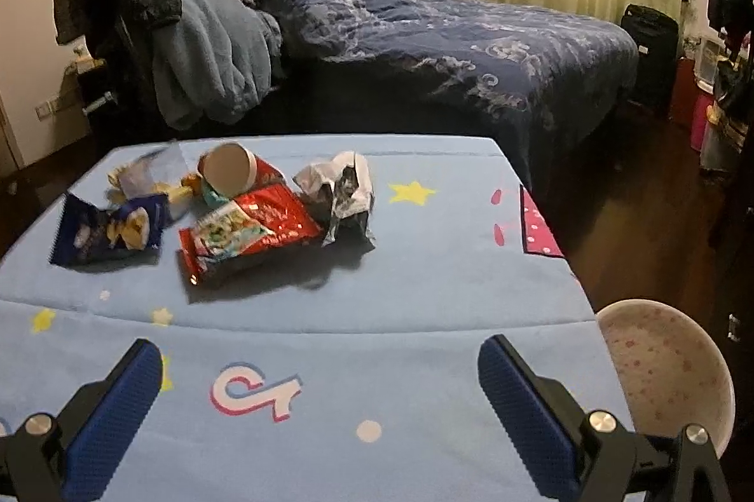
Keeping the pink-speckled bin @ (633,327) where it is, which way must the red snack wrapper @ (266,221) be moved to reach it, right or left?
right

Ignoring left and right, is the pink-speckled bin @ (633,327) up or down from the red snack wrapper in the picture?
down

